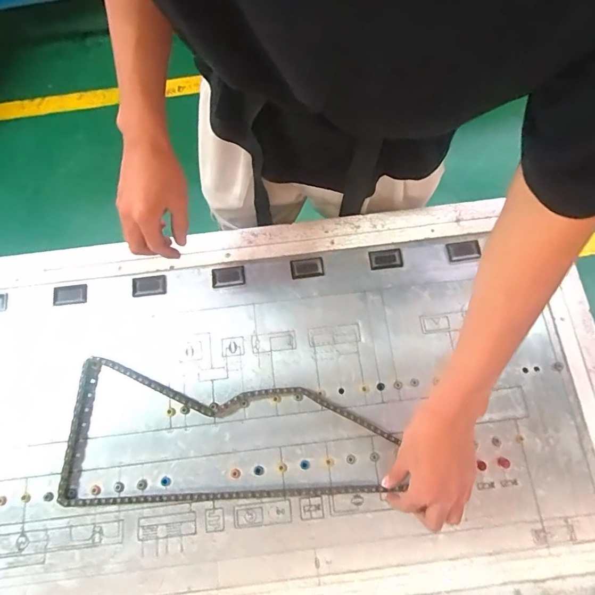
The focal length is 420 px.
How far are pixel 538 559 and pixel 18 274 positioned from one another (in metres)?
0.79

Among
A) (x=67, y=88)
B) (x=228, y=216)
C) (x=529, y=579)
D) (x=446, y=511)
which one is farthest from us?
(x=67, y=88)

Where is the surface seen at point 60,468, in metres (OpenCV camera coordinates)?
(-0.310, 0.225, 0.552)

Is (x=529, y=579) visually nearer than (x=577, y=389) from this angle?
Yes

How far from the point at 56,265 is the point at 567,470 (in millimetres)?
760

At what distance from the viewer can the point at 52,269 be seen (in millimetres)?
631

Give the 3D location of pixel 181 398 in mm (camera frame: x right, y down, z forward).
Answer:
(-155, 135, 559)

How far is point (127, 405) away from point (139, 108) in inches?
14.71

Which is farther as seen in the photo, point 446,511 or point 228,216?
point 228,216

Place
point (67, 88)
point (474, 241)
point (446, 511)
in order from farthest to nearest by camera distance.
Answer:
point (67, 88), point (474, 241), point (446, 511)

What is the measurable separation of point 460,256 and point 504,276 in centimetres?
23.4

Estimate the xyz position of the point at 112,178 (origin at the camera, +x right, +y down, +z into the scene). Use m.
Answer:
(-0.737, -0.473, 1.672)

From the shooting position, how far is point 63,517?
1.752 ft

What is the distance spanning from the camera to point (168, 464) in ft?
1.80

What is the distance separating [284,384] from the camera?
1.896 ft

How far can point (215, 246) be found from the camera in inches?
24.86

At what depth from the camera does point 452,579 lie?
0.50 metres

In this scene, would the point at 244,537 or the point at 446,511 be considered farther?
the point at 244,537

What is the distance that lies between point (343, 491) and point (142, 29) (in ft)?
1.82

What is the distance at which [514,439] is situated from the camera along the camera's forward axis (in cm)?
54.5

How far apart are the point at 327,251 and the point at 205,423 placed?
0.971 feet

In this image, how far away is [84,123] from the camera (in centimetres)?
166.2

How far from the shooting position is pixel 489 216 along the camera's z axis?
0.64 m
